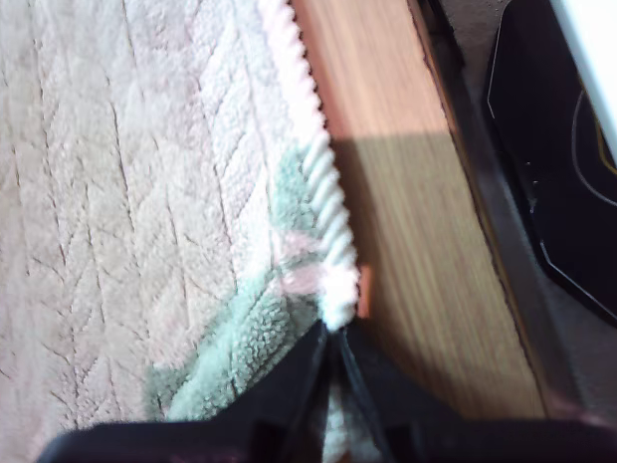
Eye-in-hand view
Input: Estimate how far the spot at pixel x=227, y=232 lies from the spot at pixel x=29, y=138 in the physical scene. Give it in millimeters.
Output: 108 mm
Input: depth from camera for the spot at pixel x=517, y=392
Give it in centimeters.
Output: 11.2 cm
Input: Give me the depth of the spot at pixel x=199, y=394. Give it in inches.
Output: 5.8 in
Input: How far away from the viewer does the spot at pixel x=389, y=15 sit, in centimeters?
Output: 12.6 cm
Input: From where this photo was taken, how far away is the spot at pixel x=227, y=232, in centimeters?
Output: 14.6 cm
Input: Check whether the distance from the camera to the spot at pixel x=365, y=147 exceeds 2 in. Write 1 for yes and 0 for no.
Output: 1
